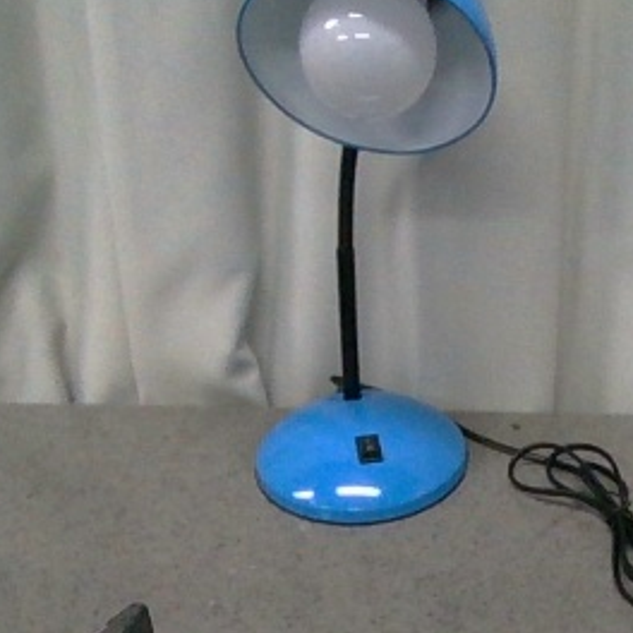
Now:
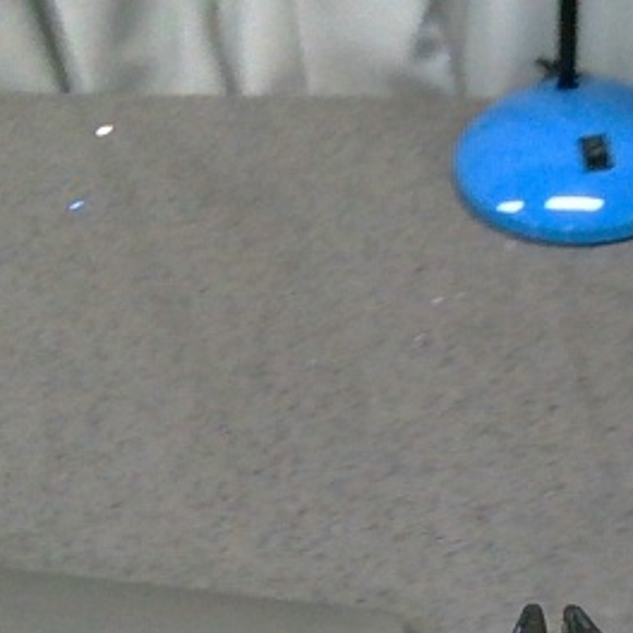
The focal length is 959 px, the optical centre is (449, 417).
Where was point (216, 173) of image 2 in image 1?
[48, 468]
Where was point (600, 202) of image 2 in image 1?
[378, 490]
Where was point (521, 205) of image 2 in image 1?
[311, 492]
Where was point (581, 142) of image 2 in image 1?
[357, 440]
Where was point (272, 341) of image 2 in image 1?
[79, 609]
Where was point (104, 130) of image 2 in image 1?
out of view
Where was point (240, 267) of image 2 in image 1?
[59, 546]
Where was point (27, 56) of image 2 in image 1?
out of view
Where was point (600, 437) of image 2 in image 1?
out of view
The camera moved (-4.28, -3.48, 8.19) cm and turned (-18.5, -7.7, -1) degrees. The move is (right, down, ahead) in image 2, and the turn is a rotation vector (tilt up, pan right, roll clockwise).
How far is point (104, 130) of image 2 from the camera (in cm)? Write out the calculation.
Match in image 1: out of view, so can't triangulate
Depth by eye ≈ 60.3 cm
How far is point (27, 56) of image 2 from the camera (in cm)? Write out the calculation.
Match in image 1: out of view, so can't triangulate
Depth by eye ≈ 62.1 cm
